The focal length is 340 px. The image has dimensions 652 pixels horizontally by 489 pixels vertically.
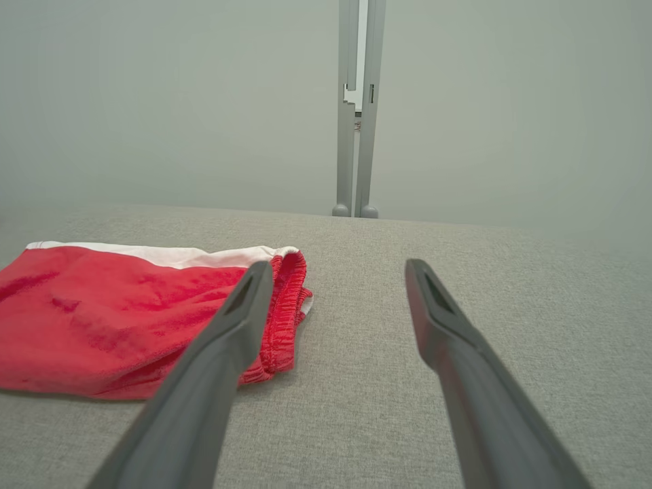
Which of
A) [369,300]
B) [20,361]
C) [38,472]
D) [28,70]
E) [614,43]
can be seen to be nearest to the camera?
[38,472]

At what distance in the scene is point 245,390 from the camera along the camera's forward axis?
9.27 inches

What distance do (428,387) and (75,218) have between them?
49.9cm

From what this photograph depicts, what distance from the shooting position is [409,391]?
0.237 metres

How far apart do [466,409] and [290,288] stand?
218 mm

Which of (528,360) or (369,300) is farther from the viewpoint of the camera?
(369,300)

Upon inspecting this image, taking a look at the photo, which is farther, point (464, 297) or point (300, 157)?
point (300, 157)

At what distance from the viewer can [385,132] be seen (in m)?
0.707

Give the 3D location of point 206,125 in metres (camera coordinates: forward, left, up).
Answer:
(0.736, 0.263, 0.264)

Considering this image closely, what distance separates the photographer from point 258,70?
2.187 ft

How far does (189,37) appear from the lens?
646mm

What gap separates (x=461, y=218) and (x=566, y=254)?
0.390m

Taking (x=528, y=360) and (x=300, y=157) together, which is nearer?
(x=528, y=360)

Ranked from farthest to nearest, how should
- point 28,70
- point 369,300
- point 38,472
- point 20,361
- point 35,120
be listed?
point 35,120 → point 28,70 → point 369,300 → point 20,361 → point 38,472

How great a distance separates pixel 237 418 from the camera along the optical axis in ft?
0.721

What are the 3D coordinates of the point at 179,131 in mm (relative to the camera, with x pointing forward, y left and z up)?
(749, 329, 255)

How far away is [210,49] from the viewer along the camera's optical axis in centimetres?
65.4

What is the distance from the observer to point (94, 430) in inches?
8.37

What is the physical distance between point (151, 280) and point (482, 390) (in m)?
0.292

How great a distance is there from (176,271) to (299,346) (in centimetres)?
13.1

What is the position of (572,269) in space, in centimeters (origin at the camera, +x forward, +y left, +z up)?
(37.0, -27.7, -2.9)

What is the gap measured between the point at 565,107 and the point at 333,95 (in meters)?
0.450

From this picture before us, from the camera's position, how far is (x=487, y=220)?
0.769 metres
